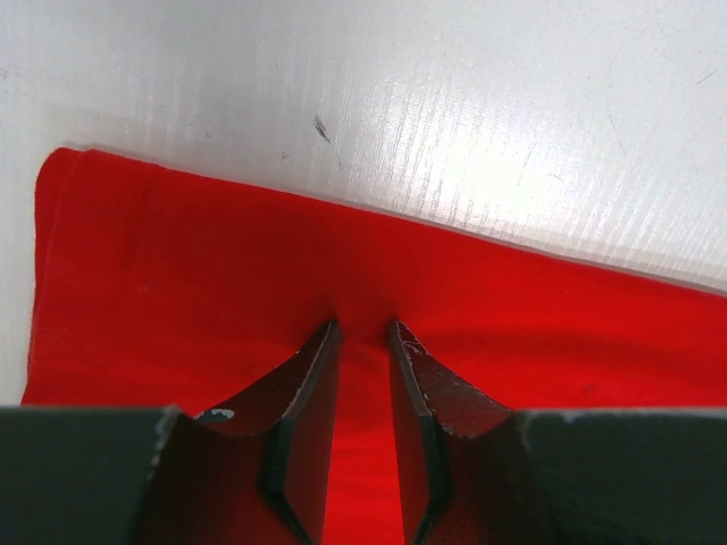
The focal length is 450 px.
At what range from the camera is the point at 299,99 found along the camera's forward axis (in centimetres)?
12.7

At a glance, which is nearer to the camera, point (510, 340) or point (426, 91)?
point (426, 91)

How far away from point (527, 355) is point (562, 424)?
131 mm

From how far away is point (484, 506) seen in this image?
0.047 meters

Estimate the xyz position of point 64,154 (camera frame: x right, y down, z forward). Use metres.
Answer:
(-0.085, -0.035, 0.124)

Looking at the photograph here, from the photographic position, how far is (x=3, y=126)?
0.402 ft

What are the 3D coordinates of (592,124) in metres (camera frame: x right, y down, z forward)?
(0.070, -0.048, 0.137)

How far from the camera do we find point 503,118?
0.439 ft

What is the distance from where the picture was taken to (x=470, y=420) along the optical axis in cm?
7.0

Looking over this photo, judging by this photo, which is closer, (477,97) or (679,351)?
(477,97)

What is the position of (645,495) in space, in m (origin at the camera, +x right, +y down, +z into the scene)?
(0.018, 0.014, 0.029)

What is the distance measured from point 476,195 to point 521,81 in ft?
0.116

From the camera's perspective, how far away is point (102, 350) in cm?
13.9

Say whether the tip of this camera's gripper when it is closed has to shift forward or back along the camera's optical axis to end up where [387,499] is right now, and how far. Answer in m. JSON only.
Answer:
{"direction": "forward", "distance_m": 0.027}

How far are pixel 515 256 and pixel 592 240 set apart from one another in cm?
3.1

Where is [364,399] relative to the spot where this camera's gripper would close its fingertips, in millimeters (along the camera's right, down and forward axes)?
(1, 25, 8)

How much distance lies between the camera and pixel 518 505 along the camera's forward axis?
1.47 inches

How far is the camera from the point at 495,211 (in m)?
0.144

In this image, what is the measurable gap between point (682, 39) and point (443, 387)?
5.01 inches

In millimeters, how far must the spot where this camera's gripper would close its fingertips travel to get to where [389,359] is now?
14

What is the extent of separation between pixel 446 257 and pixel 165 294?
0.284ft

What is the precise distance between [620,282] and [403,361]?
90 mm

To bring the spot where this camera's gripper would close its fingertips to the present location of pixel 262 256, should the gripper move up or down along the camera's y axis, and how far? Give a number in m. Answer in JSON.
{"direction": "up", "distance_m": 0.024}

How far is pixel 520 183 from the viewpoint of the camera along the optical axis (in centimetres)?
14.1
